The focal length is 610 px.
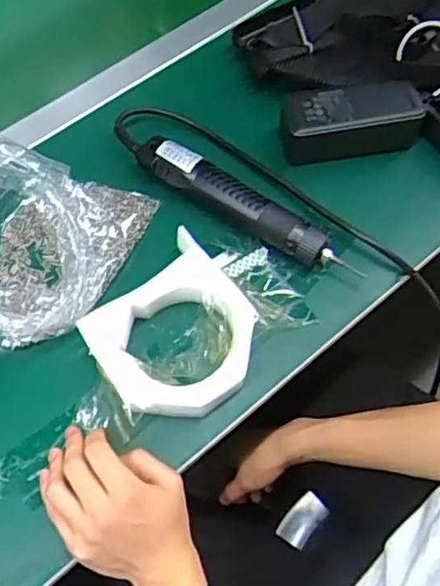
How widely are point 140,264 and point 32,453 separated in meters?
0.188

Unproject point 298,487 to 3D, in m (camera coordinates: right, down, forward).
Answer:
(0.084, 0.209, 0.673)

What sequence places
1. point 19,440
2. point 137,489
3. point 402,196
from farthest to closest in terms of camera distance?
point 402,196, point 19,440, point 137,489

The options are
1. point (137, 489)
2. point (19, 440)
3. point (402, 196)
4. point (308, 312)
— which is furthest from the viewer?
point (402, 196)

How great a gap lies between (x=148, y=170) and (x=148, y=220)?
49 mm

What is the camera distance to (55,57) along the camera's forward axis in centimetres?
133.6

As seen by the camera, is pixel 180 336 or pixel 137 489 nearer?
pixel 137 489

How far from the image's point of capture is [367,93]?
604 millimetres

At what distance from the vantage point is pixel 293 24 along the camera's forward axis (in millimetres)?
659

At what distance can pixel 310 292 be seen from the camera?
21.42 inches

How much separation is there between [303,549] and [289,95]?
463 millimetres

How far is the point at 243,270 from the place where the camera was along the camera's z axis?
0.552m

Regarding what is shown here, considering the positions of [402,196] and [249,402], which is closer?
[249,402]

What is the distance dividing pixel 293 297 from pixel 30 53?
41.55 inches

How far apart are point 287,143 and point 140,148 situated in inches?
5.69

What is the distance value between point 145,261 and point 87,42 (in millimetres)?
960

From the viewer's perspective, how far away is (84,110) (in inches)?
26.34

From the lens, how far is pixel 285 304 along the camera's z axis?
542 mm

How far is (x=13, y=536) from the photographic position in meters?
0.461

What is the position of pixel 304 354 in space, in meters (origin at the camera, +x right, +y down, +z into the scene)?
(0.072, 0.052, 0.526)

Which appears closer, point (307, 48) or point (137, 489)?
point (137, 489)

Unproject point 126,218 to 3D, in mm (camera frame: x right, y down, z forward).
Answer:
(-88, -71, 567)

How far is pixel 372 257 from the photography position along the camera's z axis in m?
0.557
